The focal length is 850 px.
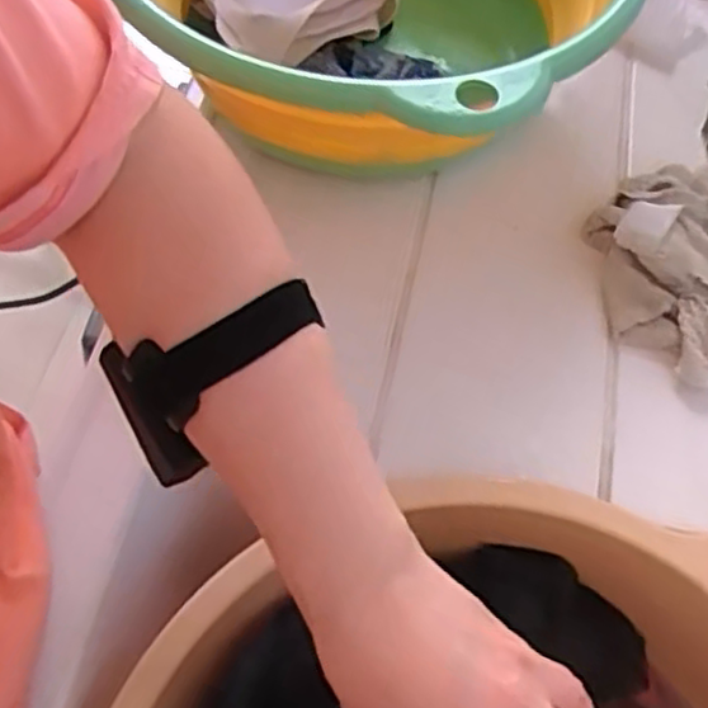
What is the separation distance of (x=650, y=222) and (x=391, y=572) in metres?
0.30

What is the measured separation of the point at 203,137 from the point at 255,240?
48mm

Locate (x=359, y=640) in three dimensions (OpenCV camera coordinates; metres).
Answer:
(0.003, 0.110, 0.338)

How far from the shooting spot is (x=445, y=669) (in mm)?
329

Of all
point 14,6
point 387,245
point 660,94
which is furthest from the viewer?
point 660,94

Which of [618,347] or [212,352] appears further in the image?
[618,347]

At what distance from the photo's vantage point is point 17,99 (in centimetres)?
29.0

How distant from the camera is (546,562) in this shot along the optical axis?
49.9 centimetres

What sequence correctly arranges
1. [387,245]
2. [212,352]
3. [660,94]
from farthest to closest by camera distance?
1. [660,94]
2. [387,245]
3. [212,352]

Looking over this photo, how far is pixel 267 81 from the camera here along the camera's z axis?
45.2cm

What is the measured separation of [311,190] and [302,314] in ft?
0.80

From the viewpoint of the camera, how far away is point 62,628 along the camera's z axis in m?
0.55

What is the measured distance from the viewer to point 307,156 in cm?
57.5

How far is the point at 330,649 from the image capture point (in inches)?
13.58

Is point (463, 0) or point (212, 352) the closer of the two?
point (212, 352)

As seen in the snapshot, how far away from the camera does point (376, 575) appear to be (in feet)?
1.11

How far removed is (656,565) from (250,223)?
27.9 cm

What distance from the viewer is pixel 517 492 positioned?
466 mm

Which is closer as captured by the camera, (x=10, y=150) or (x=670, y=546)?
(x=10, y=150)

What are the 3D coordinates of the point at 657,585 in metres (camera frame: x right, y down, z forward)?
(0.162, 0.123, 0.453)

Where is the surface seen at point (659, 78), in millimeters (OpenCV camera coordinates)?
(245, -221, 652)

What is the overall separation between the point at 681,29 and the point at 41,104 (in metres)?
0.55
